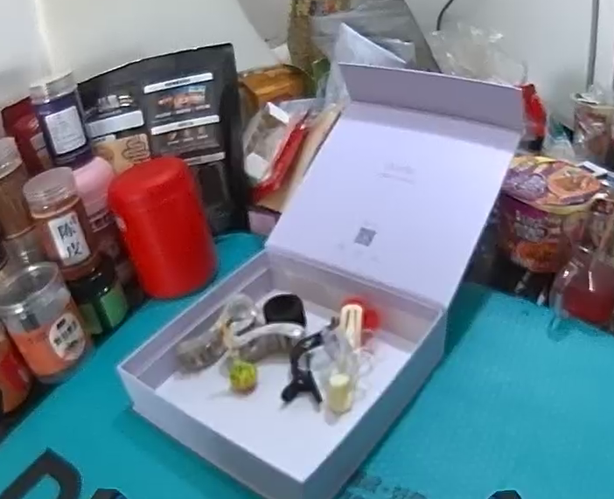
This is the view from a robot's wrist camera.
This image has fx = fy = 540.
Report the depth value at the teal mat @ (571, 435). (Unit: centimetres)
40.8 cm
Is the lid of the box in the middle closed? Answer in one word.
No
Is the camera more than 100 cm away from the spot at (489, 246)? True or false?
False
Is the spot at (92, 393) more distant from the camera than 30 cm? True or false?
True
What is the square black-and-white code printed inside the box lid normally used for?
Scanning with a phone
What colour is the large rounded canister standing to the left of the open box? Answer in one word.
Red
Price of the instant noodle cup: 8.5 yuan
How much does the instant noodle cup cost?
The instant noodle cup costs 8.5 yuan.
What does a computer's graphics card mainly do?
Renders images for the display
